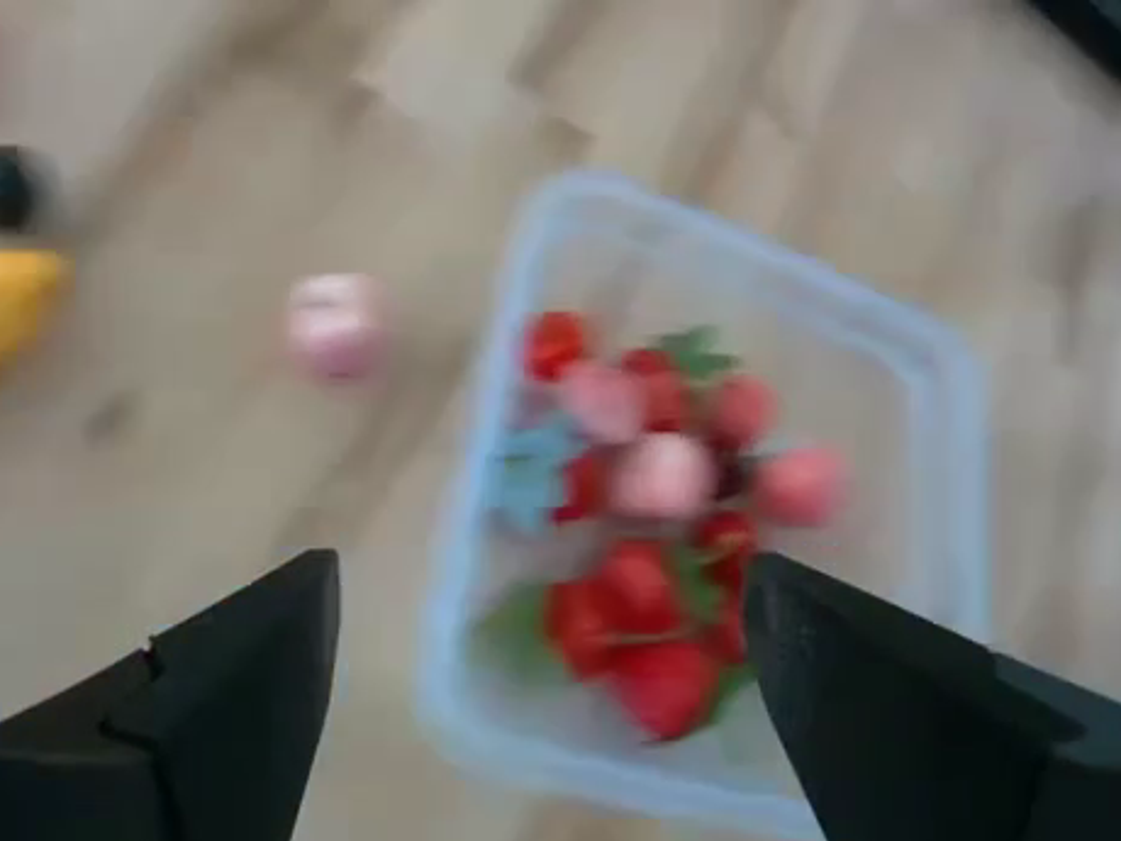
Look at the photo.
If the camera had to face away from the dark berry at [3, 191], which way would it rotate, right or left? right
If a divider were set up midway between the dark berry and the red strawberry at [664, 671], which compartment would the dark berry end up in, from the camera's view: right or left? left
